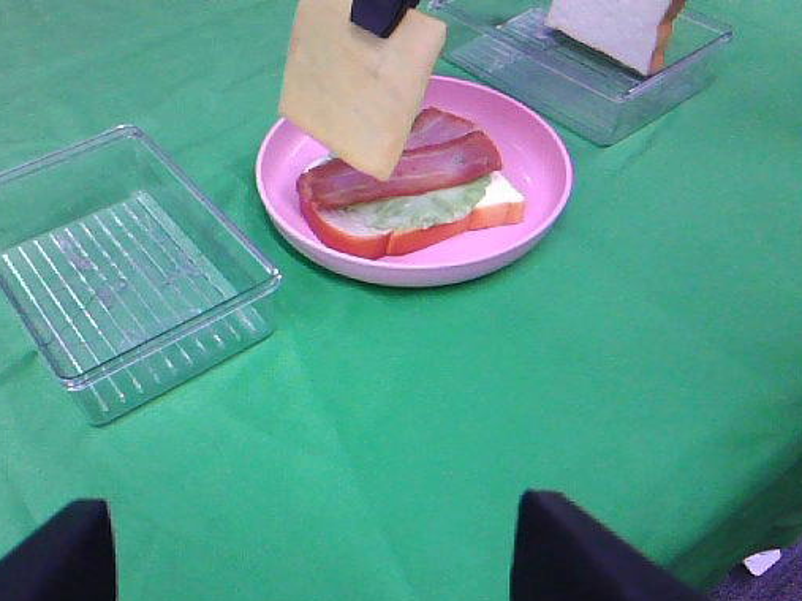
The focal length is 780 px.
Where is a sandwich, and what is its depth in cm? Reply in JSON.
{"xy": [445, 190], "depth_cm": 51.1}
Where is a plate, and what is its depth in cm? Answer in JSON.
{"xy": [537, 158], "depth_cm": 54.6}
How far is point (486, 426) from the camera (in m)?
0.425
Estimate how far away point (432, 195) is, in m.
0.508
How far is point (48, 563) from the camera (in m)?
0.095
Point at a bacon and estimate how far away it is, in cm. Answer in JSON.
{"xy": [462, 158], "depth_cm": 52.2}
